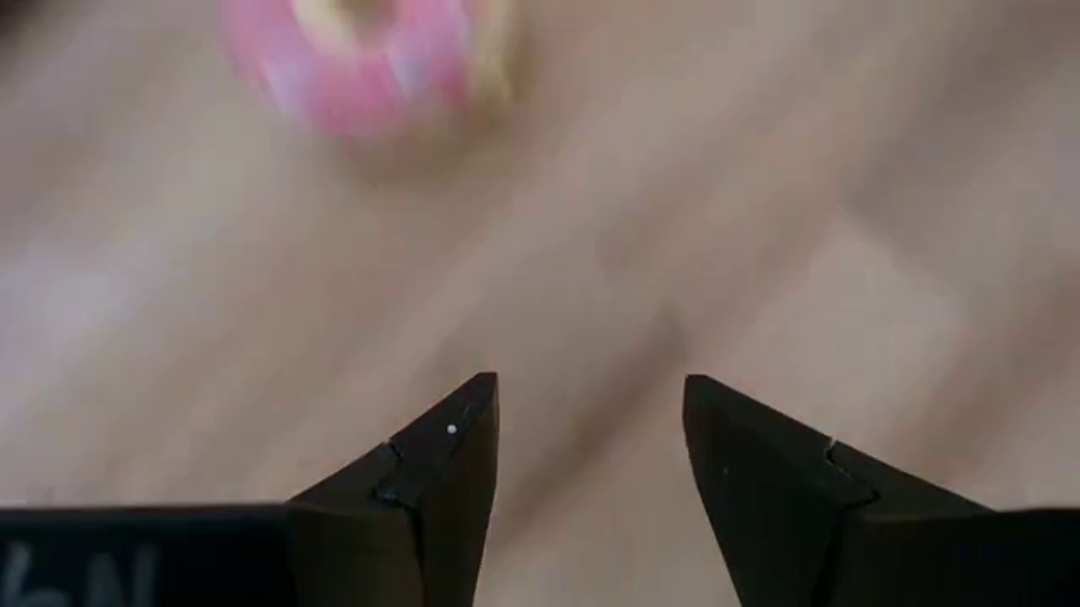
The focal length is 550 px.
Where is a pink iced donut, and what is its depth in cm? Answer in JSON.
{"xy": [350, 81], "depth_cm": 13.5}
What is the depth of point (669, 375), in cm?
14.0
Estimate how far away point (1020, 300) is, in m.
0.132
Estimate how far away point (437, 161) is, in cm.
15.8
